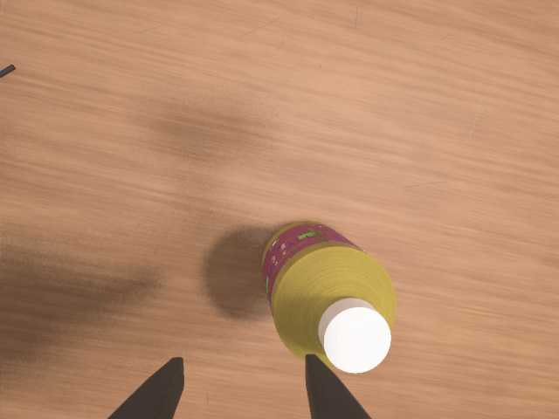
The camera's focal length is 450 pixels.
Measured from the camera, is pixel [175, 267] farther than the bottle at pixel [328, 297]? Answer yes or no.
yes
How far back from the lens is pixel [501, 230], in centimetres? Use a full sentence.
From the lens, pixel [501, 230] is about 34.8 centimetres away.
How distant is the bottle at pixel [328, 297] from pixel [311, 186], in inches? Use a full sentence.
distance from pixel [311, 186] to the bottle at pixel [328, 297] is roughly 5.1 inches
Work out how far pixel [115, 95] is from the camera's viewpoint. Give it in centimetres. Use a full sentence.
Pixel [115, 95] appears at a camera distance of 30.8 centimetres.
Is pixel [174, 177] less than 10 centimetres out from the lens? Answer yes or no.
no
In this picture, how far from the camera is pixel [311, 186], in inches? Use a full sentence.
Measured from the camera, pixel [311, 186] is 12.9 inches away.
